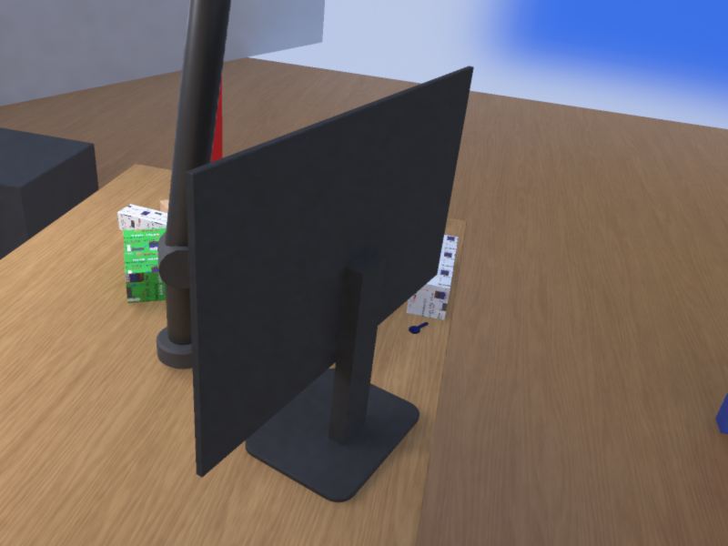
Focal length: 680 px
Prompt: Under 47 centimeters from the camera, the monitor at (317,282)? (Y/N)
Response: N.

Prompt: So how far away from us is pixel (312,525) in this picture? Measure in centimeters. No need to be exact.
Response: Depth: 82 centimeters.

Prompt: Depth of pixel (173,266) from the viewer? Measure in centimeters. No need to be exact.
Response: I'd estimate 95 centimeters.

Prompt: Tell me the distance from the viewpoint to pixel (122,35). Measure in centimeters. No need to be exact.
Response: I'd say 479 centimeters.

Prompt: Which one's nearer, pixel (267,442) or pixel (444,281)?
Response: Pixel (267,442), it seems.

